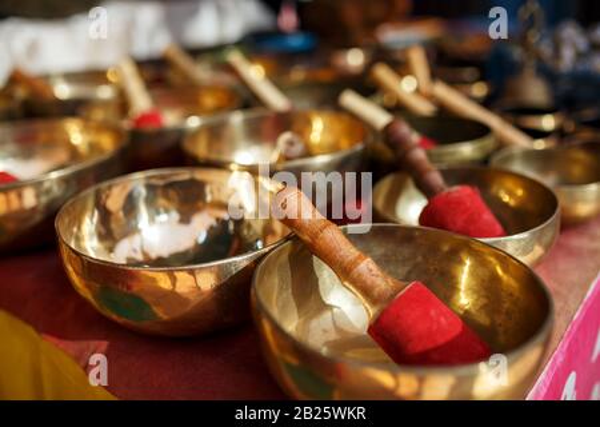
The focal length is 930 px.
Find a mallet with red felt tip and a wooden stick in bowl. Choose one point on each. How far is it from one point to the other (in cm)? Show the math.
Mallet with red felt tip: at (384, 294), depth ≈ 52.1 cm
Wooden stick in bowl: at (259, 83), depth ≈ 95.5 cm
Difference across the image ≈ 19.9 cm
Depth difference = 95.5 - 52.1 = 43.4 cm
Distance = sqrt(difference across the image^2 + depth difference^2) = sqrt(19.9^2 + 43.4^2) = 47.7 cm
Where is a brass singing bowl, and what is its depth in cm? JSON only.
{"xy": [340, 336], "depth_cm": 56.5}
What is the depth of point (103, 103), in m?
0.963
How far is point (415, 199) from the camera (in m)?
0.740
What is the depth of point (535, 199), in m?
0.681
